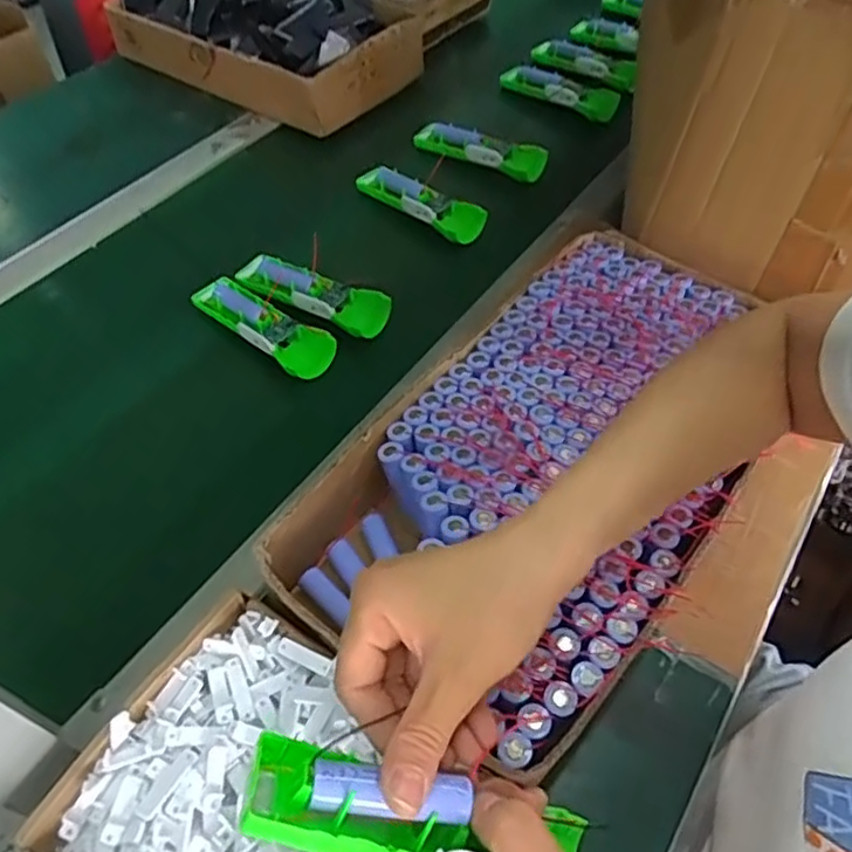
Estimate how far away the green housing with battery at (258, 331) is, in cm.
65.4
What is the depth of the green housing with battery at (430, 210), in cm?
76.9
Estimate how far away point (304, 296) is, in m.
0.664
